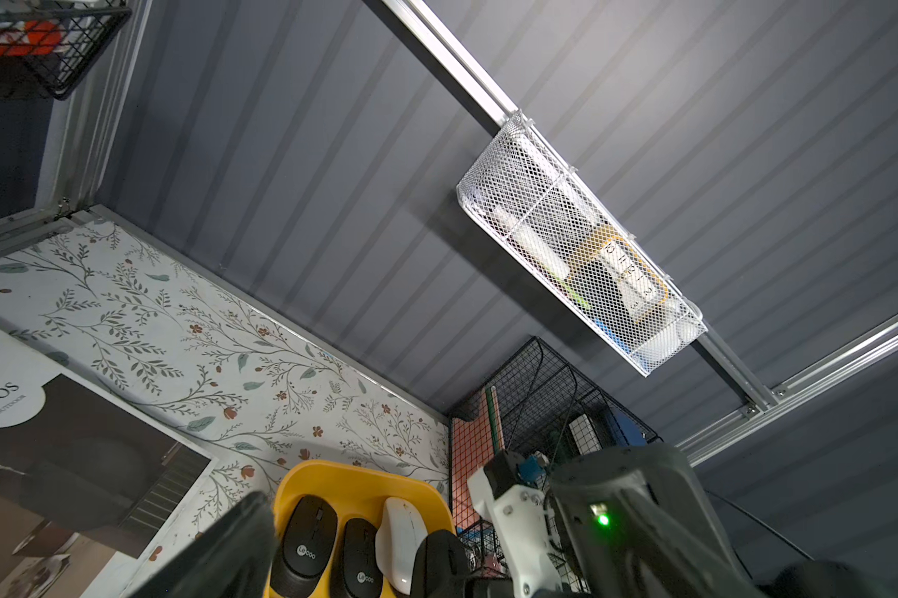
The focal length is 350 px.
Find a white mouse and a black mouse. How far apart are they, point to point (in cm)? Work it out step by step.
White mouse: pixel (402, 533), depth: about 41.8 cm
Black mouse: pixel (357, 576), depth: about 37.8 cm
Offset in the image plane: about 4.9 cm
Depth offset = 41.8 - 37.8 = 4.0 cm
Distance = sqrt(offset in the image plane^2 + depth offset^2) = sqrt(4.9^2 + 4.0^2) = 6.3 cm
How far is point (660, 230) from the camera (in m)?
0.547
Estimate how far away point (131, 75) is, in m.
0.455
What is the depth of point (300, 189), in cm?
52.6
